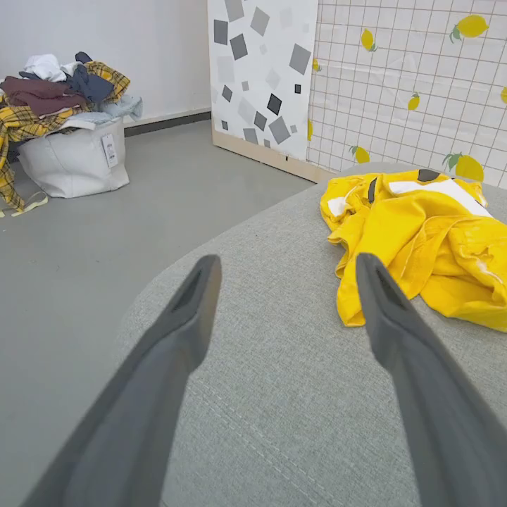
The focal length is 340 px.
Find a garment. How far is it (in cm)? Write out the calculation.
Pixel: (46, 96)
Endpoints: (41, 115), (44, 80)
Size in pixels = √((44 - 41)² + (115 - 80)²) = 35 px
True size ≈ 10.0 cm
Depth = focal length · true size / size in pixels = 340 · 10.0 / 35 = 97.1 cm
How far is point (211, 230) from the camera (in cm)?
109.7
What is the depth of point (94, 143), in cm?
116.3
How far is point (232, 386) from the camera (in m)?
0.243
